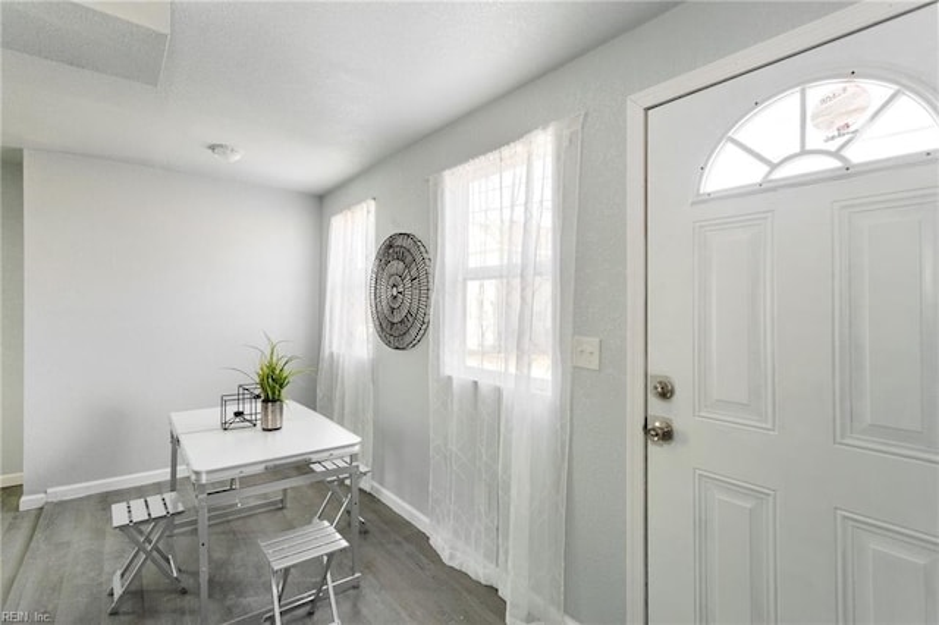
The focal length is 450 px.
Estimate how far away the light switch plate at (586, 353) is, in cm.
180.9
